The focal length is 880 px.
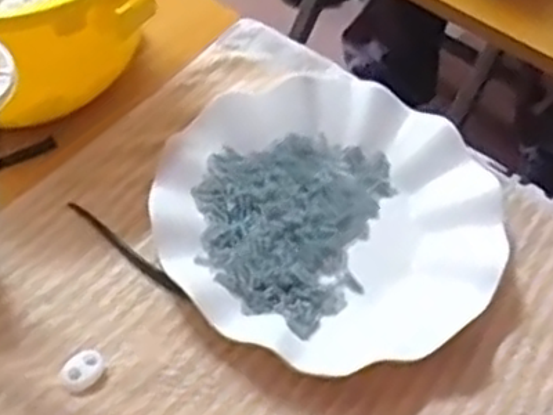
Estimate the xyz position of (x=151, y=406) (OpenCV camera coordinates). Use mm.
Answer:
(-57, 90, 414)

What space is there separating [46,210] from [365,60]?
2.423ft

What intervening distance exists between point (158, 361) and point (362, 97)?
0.20m

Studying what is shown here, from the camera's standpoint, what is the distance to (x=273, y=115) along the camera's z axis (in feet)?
1.69

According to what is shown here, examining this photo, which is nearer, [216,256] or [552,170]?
[216,256]

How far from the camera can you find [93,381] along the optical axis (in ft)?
1.36

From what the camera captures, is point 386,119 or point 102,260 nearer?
point 102,260

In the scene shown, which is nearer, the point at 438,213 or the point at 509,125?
the point at 438,213

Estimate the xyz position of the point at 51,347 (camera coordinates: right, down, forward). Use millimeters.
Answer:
(-107, 66, 426)

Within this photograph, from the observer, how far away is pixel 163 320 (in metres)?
0.44

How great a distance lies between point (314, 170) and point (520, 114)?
2.956 feet

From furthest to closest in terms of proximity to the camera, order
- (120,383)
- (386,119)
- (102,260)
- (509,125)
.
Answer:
(509,125)
(386,119)
(102,260)
(120,383)

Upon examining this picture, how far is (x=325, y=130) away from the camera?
518 millimetres

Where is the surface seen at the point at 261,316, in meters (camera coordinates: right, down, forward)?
(-0.007, 0.051, 0.429)

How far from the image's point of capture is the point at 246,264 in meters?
0.45

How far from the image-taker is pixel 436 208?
1.607ft

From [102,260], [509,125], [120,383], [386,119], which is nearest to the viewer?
[120,383]

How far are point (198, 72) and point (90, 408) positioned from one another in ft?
0.77

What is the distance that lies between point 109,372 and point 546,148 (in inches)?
41.21

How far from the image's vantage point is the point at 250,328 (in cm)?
42.2

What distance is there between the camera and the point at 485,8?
0.62 metres

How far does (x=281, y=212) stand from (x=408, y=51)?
880 mm

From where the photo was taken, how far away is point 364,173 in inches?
19.92
